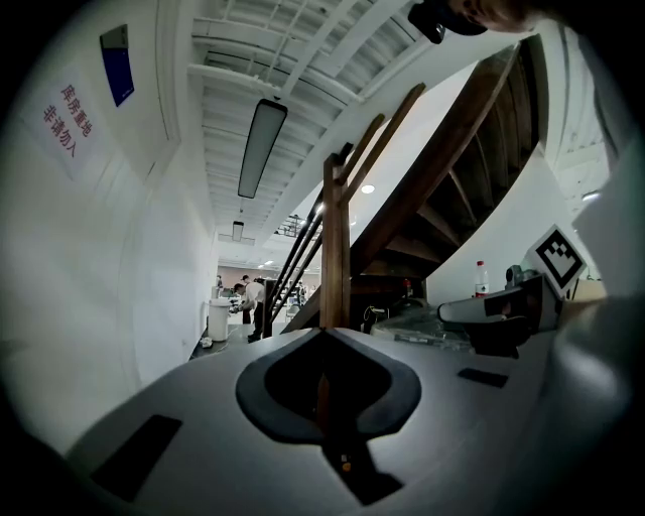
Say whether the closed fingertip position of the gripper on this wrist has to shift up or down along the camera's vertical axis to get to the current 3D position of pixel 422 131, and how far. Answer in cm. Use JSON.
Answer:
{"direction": "up", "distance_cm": 76.5}

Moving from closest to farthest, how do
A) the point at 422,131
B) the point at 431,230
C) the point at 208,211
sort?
the point at 422,131, the point at 431,230, the point at 208,211

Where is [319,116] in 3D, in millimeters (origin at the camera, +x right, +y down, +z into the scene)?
(11, -1186, 1033)

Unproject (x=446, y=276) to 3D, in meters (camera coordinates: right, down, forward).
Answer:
(1.476, 0.246, 1.447)

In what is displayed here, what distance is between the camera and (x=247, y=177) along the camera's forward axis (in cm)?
134.1

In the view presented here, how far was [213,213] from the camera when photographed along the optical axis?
101.03 inches

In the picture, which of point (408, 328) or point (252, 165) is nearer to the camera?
point (408, 328)

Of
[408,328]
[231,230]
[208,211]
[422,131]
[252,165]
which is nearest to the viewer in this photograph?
[408,328]

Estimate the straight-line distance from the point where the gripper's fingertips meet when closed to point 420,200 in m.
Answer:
0.82

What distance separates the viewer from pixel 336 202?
109.8 centimetres

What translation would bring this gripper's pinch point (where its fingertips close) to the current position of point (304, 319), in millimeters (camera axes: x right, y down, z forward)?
(-153, 626, 1414)

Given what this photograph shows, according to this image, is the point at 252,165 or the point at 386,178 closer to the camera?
the point at 386,178

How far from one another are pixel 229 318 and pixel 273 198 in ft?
12.47

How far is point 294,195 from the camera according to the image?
1974 mm

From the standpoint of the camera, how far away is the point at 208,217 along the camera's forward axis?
223.4cm

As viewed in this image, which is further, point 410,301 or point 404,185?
point 410,301

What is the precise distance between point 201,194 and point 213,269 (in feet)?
8.32

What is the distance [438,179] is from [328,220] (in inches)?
29.21

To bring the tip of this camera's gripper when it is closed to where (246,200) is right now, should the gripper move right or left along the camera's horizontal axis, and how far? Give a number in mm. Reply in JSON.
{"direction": "left", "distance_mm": 1197}

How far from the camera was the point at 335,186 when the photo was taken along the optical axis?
1125mm

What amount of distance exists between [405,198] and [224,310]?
3.31 metres

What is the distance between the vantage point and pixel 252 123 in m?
0.79

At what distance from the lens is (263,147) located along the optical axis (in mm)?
1010

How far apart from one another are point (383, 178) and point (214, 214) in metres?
3.07

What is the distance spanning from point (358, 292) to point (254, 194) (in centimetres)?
154.3

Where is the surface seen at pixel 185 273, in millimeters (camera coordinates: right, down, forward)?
(-1595, 221, 1490)

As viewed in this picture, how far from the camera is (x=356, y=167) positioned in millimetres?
1082
